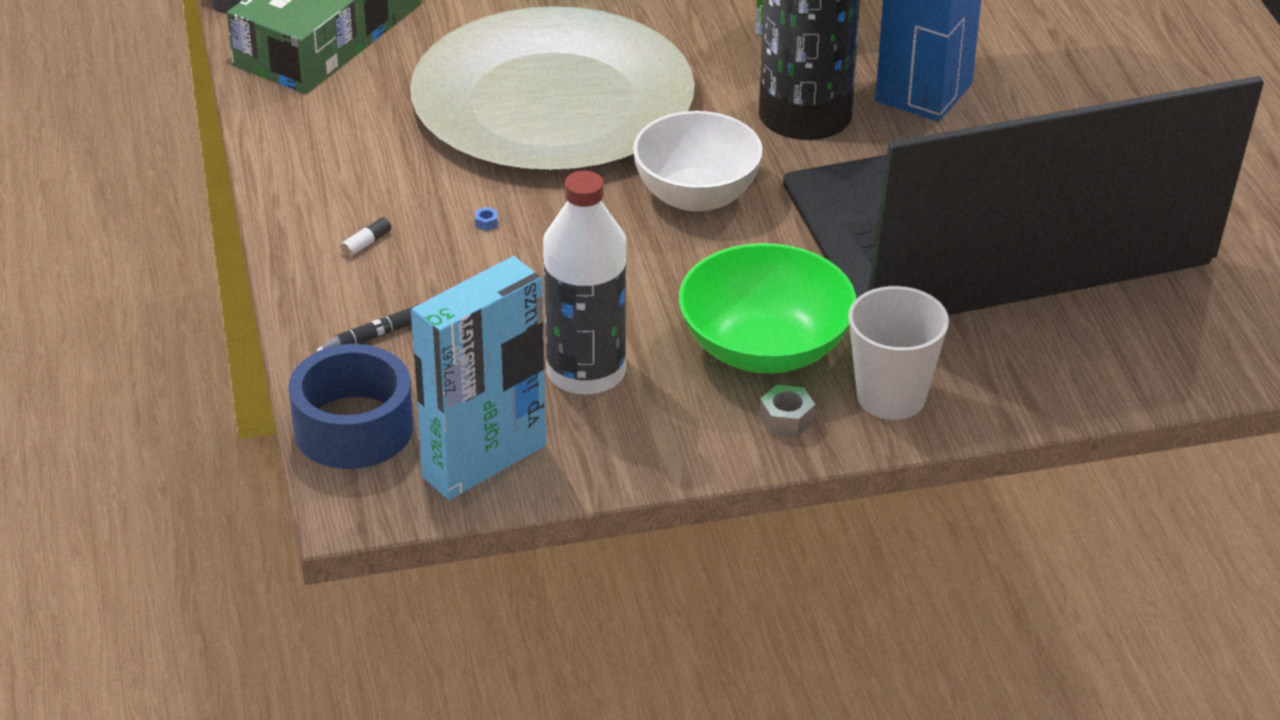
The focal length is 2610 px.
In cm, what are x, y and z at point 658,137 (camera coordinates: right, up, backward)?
(1.7, 20.1, -236.1)

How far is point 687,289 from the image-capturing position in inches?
85.98

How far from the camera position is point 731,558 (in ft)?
10.225

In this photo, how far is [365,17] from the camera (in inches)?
98.69

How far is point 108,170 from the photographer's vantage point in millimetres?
3696

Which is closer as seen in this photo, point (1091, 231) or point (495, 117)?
point (1091, 231)

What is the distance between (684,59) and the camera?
2.481 m

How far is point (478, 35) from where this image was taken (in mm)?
2518

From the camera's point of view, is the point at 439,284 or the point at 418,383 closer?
the point at 418,383

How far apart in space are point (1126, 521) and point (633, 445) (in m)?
1.230

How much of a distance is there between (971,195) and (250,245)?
0.636 m

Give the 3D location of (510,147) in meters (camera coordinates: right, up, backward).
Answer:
(-0.119, 0.195, -2.391)

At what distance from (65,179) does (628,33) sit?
1.408m

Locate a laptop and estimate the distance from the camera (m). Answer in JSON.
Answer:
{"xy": [1037, 199], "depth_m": 2.151}

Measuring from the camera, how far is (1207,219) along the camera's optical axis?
2.234 metres

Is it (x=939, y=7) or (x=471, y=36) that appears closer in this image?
(x=939, y=7)

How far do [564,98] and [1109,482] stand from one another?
107.7 cm

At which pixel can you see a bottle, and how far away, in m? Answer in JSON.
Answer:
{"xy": [585, 291], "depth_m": 2.075}

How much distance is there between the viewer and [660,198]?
231.5 cm
